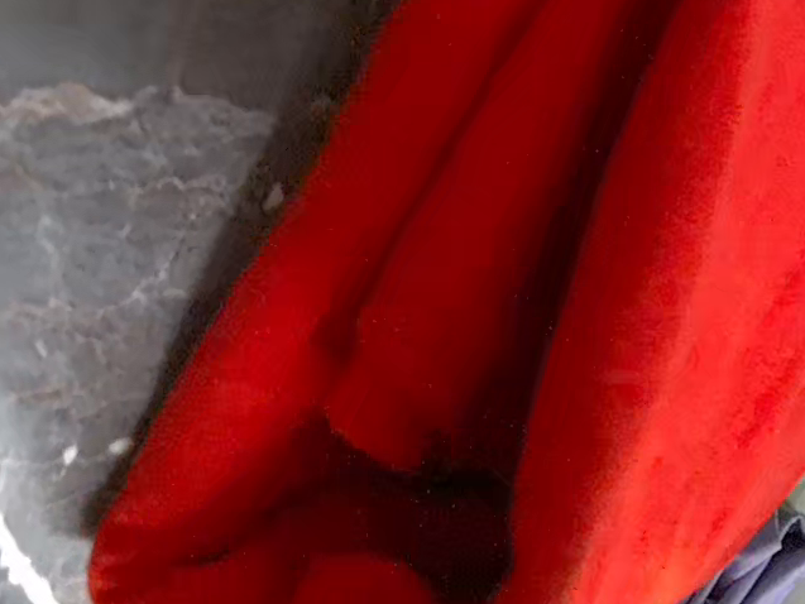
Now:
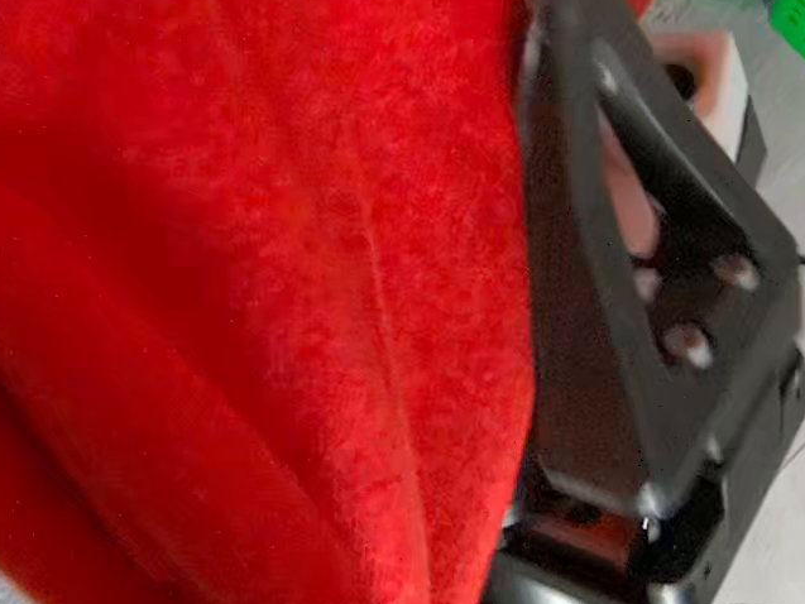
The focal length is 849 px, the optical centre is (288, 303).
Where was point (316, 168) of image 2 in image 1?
moved
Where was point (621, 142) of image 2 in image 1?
moved
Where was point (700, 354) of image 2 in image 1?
moved
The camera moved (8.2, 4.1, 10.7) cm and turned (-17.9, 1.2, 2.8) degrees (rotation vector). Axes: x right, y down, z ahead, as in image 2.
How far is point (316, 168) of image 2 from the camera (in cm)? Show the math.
Match in image 1: it moved, so can't triangulate
Depth ≈ 9.0 cm
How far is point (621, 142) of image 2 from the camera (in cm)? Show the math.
Match in image 1: it moved, so can't triangulate
Depth ≈ 12.6 cm
